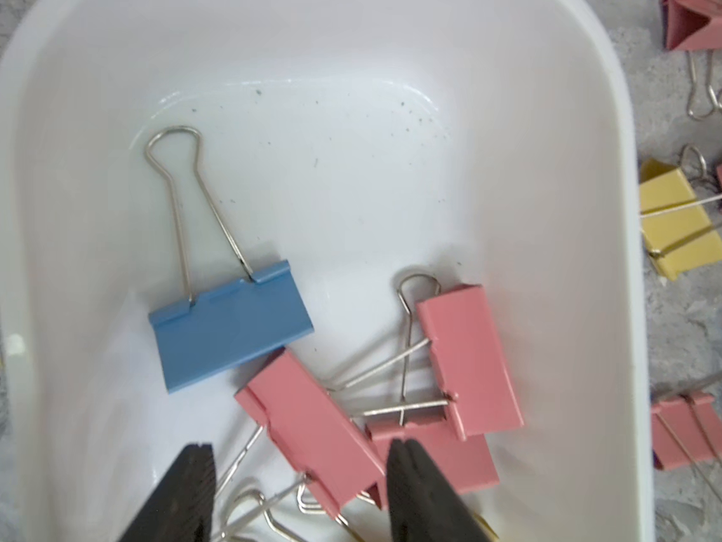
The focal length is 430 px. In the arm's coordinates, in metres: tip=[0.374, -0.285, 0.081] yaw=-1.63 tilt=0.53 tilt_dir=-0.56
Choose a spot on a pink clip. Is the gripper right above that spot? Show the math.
Pink clip: pixel (283, 399)
Going straight down, the gripper lands at: (259, 373)
Error right in the picture ≈ 0.007 m
Error up in the picture ≈ -0.008 m
Picture right, in the arm's axes = (cos(yaw), sin(yaw)) = (cos(-1.63), sin(-1.63)) = (-0.059, -0.998)
Picture up, in the arm's axes = (-sin(yaw), cos(yaw)) = (0.998, -0.059)
Move = error right * picture right + error up * picture up = 0.007 * (-0.059, -0.998) + (-0.008) * (0.998, -0.059) = (-0.008, -0.007) m
Goal = tip + move = (0.374, -0.285) + (-0.008, -0.007) = (0.366, -0.292) m
Length of the move = sqrt((-0.008)^2 + (-0.007)^2) = 0.011 m
Lined up (within 0.02 m)? 0.011 < 0.02, so yes
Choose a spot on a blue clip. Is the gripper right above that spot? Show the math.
Blue clip: pixel (220, 328)
Going straight down, the gripper lands at: (259, 373)
Error right in the picture ≈ -0.013 m
Error up in the picture ≈ 0.015 m
Picture right, in the arm's axes = (cos(yaw), sin(yaw)) = (cos(-1.63), sin(-1.63)) = (-0.059, -0.998)
Picture up, in the arm's axes = (-sin(yaw), cos(yaw)) = (0.998, -0.059)
Move = error right * picture right + error up * picture up = -0.013 * (-0.059, -0.998) + 0.015 * (0.998, -0.059) = (0.016, 0.012) m
Goal = tip + move = (0.374, -0.285) + (0.016, 0.012) = (0.390, -0.273) m
Length of the move = sqrt(0.016^2 + 0.012^2) = 0.02000 m
Lined up (within 0.02 m)? 0.02000 >= 0.02, so no
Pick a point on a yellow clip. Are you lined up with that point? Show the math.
Yellow clip: pixel (668, 230)
Going straight down, the gripper lands at: (259, 373)
Error right in the picture ≈ 0.186 m
Error up in the picture ≈ 0.042 m
Picture right, in the arm's axes = (cos(yaw), sin(yaw)) = (cos(-1.63), sin(-1.63)) = (-0.059, -0.998)
Picture up, in the arm's axes = (-sin(yaw), cos(yaw)) = (0.998, -0.059)
Move = error right * picture right + error up * picture up = 0.186 * (-0.059, -0.998) + 0.042 * (0.998, -0.059) = (0.031, -0.188) m
Goal = tip + move = (0.374, -0.285) + (0.031, -0.188) = (0.405, -0.473) m
Length of the move = sqrt(0.031^2 + (-0.188)^2) = 0.191 m
Lined up (within 0.02 m)? 0.191 >= 0.02, so no
